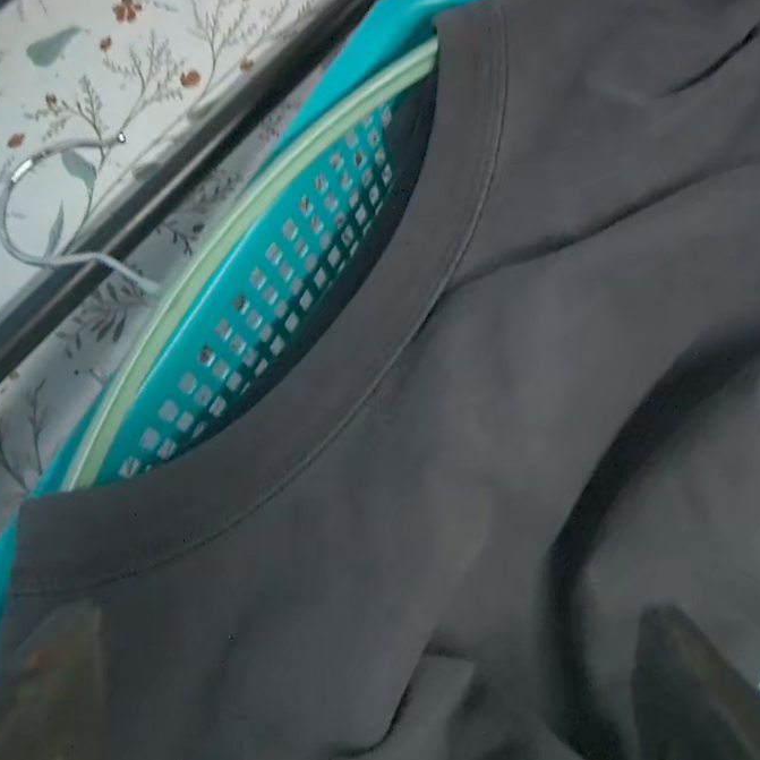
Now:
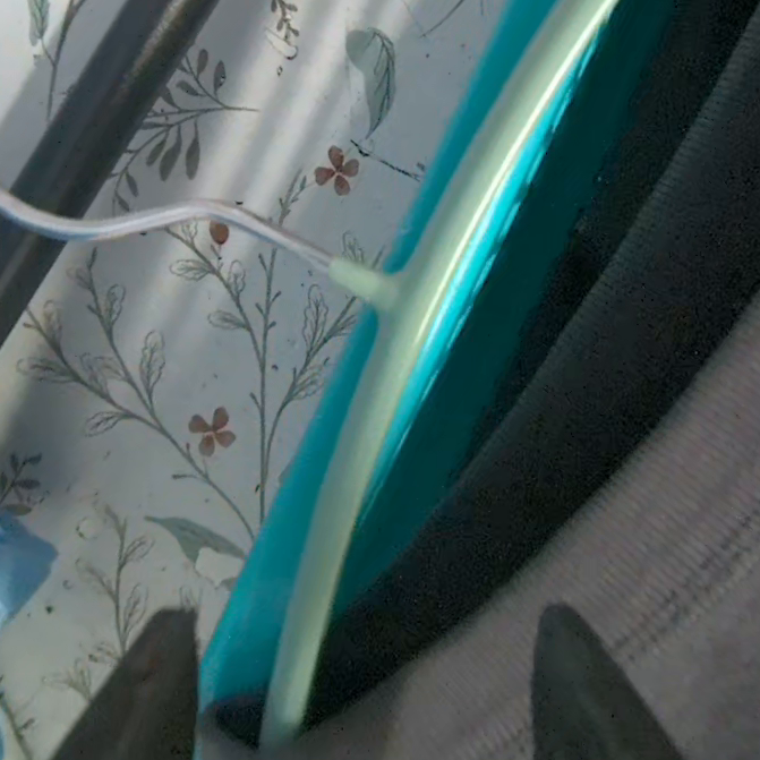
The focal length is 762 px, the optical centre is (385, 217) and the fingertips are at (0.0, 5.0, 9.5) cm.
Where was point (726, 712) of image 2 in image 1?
[297, 528]
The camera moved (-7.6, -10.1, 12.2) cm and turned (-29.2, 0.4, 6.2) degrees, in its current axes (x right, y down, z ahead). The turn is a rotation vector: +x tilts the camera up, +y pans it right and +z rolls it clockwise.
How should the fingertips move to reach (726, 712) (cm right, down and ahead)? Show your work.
Same point in image 1: (297, 528)
Lens distortion: small
Without the rotation = (297, 528) rotated by (29.2, -0.4, -6.2) degrees = (309, 132)
Parallax in y = 132 - 712 = -580 px
Pixels from centre = 132 - 217 = -85 px
Depth = (focal length * move down - pixels from centre * move ahead) / parallax = (762 * (-10.1) - (-85) * 12.2) / (-580) = (-7696.2 - (-1037)) / (-580) = -6659.2 / (-580) = 11.5 cm
Right of the camera ~ 5.2 cm
Down from the camera ~ 7.0 cm
From the fingertips = (right, down, depth) - fingertips = (5.2, 7.0, 11.5) - (0.0, 5.0, 9.5) = (5.2, 2.0, 2.0) cm
Is that point where the fingertips would close? no
